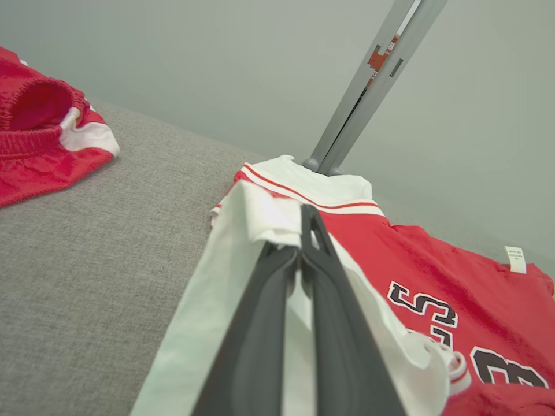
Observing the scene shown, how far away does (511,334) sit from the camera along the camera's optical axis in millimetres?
228

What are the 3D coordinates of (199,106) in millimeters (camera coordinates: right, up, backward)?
(-157, 207, -568)

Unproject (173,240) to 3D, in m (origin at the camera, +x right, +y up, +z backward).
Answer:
(-0.067, -0.021, -0.187)

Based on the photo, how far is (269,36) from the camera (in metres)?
0.483

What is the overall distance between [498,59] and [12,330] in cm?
73.4

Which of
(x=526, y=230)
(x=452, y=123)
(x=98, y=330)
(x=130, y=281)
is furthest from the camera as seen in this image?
(x=526, y=230)

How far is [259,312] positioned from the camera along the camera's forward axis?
65 millimetres

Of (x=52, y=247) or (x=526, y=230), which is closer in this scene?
(x=52, y=247)

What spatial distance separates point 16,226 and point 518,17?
729mm

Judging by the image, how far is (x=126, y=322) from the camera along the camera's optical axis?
0.467 feet

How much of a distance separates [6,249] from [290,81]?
1.638 feet

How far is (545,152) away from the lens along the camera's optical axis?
2.026ft

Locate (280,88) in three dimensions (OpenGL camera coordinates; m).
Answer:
(0.006, 0.235, -0.541)

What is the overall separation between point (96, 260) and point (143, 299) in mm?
35

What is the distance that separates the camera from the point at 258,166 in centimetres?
27.8

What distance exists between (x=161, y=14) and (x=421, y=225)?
53.2 cm

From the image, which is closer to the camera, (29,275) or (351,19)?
(29,275)

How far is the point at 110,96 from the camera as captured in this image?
0.558 m

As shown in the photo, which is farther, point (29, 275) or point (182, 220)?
point (182, 220)

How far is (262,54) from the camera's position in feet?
1.652

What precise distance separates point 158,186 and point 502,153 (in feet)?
2.441

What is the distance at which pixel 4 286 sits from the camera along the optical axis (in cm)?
13.3

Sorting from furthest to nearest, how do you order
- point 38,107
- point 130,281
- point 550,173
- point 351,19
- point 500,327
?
point 550,173 > point 351,19 > point 500,327 > point 38,107 > point 130,281
